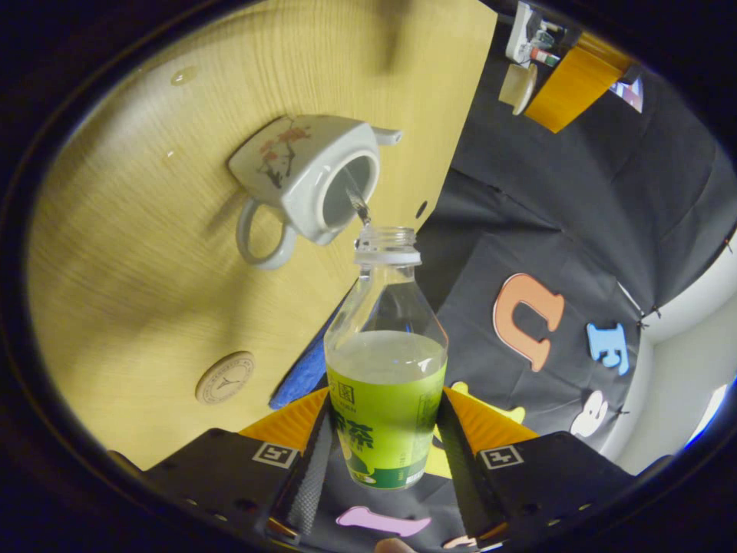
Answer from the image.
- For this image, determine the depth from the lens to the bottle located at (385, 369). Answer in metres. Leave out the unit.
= 0.091
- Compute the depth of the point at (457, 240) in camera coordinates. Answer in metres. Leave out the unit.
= 0.777
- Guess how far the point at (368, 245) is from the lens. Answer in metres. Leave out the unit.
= 0.108
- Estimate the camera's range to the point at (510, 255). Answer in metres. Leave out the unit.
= 0.770
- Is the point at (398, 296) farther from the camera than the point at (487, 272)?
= No
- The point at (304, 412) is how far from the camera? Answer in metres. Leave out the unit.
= 0.101
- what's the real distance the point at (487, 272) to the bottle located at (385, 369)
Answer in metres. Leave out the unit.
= 0.746
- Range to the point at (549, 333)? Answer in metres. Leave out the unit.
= 0.671
